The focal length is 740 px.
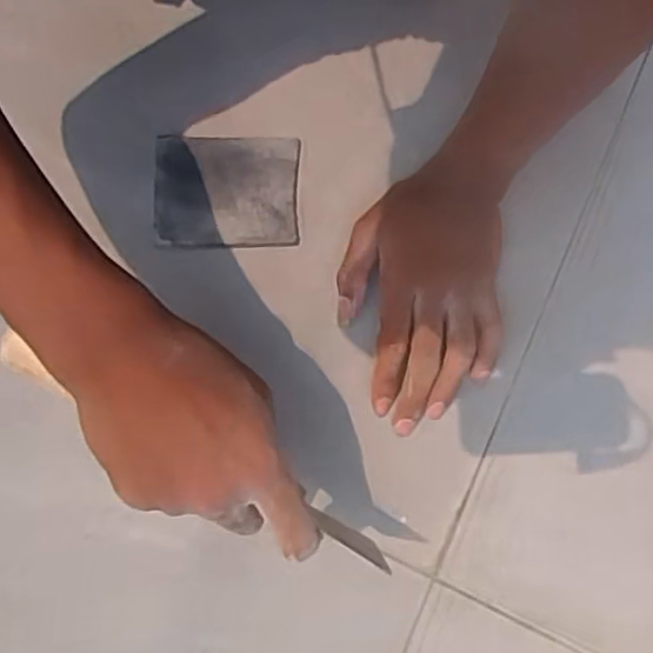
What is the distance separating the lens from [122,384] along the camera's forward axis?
13.14 inches

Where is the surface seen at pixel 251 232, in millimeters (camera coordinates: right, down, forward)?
(-51, -68, 512)

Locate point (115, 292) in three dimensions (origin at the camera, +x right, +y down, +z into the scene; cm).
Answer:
(-9.2, -1.7, 33.2)

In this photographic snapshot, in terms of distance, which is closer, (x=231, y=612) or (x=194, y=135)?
(x=231, y=612)

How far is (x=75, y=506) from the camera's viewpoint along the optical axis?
46.6 cm

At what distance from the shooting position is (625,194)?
530 mm

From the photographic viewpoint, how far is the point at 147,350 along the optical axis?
1.106 feet

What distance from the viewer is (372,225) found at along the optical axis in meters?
0.495

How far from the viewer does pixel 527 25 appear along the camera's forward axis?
0.361 meters

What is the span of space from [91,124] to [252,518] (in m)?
0.327

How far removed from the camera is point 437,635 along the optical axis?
1.455ft

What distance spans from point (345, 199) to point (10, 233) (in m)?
0.260

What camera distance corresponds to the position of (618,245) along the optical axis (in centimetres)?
51.6

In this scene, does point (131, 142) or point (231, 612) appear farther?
point (131, 142)

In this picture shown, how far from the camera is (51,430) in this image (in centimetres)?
47.6

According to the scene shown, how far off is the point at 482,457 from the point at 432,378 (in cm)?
6.3

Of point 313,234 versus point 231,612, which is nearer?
point 231,612

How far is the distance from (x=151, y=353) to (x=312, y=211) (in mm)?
219

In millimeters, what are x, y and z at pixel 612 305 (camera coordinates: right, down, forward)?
(198, -17, 499)

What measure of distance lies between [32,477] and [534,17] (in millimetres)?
393

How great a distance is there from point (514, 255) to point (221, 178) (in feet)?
0.704
